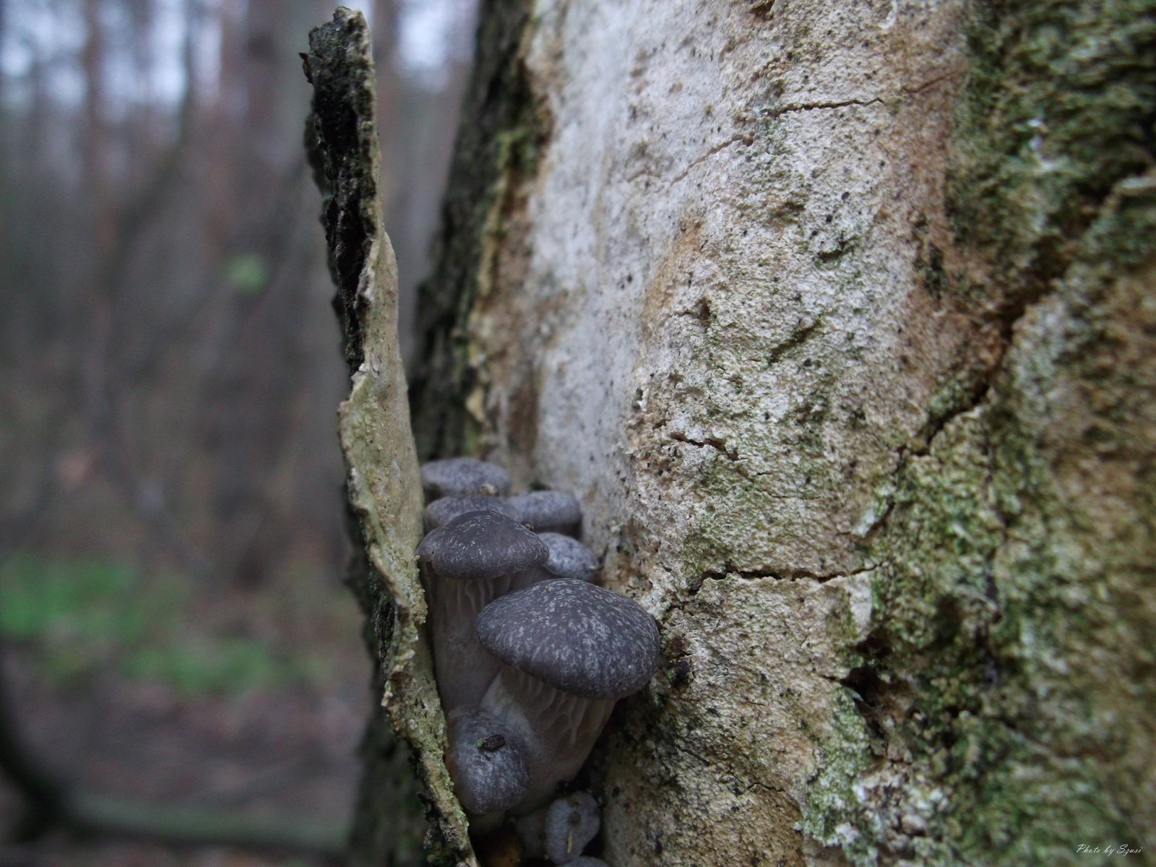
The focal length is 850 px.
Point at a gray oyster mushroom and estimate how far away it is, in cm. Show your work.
Location: (564, 670)
Opposite edges: (527, 812), (585, 583)
Size in pixels = √((585 - 527)² + (812 - 583)²) = 236 px
Physical size ≈ 4.7 cm
Distance = focal length · physical size / size in pixels = 850 · 4.7 / 236 = 16.9 cm
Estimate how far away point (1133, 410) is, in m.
0.129
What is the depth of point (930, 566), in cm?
15.0
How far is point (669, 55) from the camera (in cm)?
19.6
